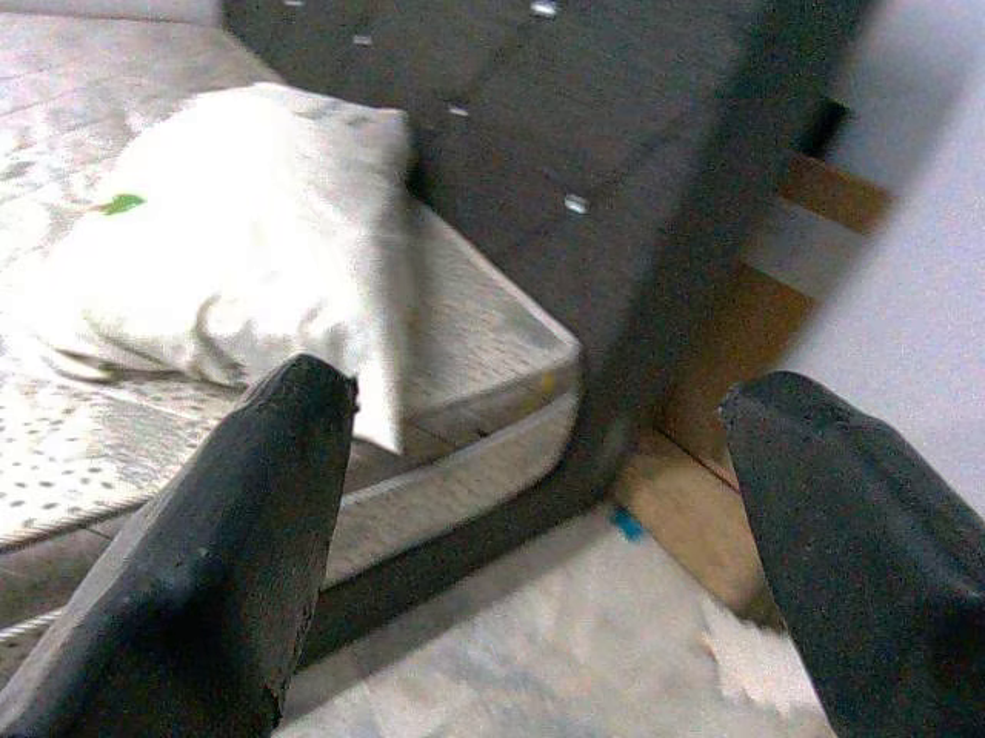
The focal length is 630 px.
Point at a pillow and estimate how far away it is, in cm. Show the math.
Location: (240, 246)
Opposite edges: (92, 209), (411, 284)
Apparent size = √((411 − 92)² + (284 − 209)²) = 328 px
Physical size ≈ 31.9 cm
Depth = focal length × physical size / apparent size = 630 × 31.9 / 328 = 61.3 cm
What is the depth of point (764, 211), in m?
0.794
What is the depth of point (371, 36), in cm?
103.8
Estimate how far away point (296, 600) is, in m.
0.079
